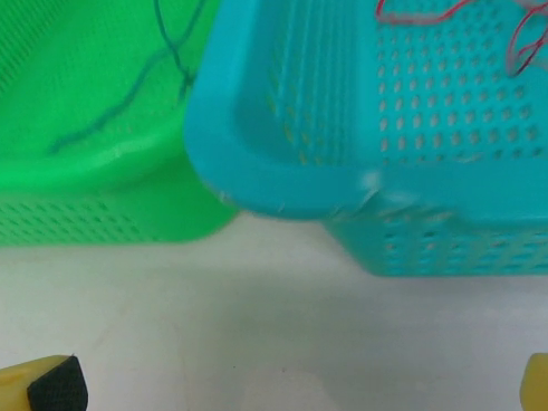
The camera is separated from point (147, 257) by 229 millimetres.
The depth of point (461, 19) is 277 millimetres.
The camera sees point (208, 55) at a depth of 127 millimetres.
Comparing how far point (458, 192) and point (510, 3) are from the camera, the nearer is point (458, 192).
Between point (477, 41) and point (414, 401), the more distant from the lens is point (477, 41).
The real-world distance between point (208, 55) and point (477, 41) is approximately 203 millimetres.
In the real scene, point (510, 3) and point (147, 257) are separated by 271 millimetres, point to point.
